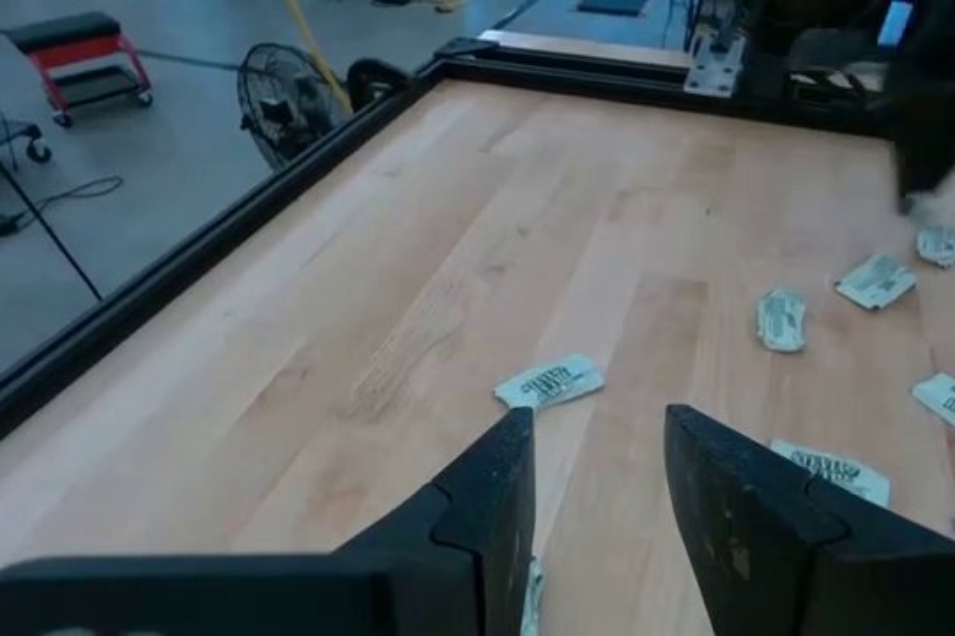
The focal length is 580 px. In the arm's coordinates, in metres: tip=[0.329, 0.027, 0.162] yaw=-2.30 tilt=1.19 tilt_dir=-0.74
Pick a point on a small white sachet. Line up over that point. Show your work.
Small white sachet: pixel (945, 396)
Going straight down, the gripper lands: below the picture
Gap right in the picture ≈ 0.228 m
Gap up in the picture ≈ 0.149 m
Picture right, in the arm's axes = (cos(yaw), sin(yaw)) = (cos(-2.30), sin(-2.30)) = (-0.666, -0.746)
Picture up, in the arm's axes = (-sin(yaw), cos(yaw)) = (0.746, -0.666)
Move = gap right * picture right + gap up * picture up = 0.228 * (-0.666, -0.746) + 0.149 * (0.746, -0.666) = (-0.041, -0.269) m
Target = tip + move = (0.329, 0.027) + (-0.041, -0.269) = (0.288, -0.242) m
Length of the move = sqrt((-0.041)^2 + (-0.269)^2) = 0.272 m
Lined up to begin with (within 0.02 m)? 0.272 >= 0.02, so no
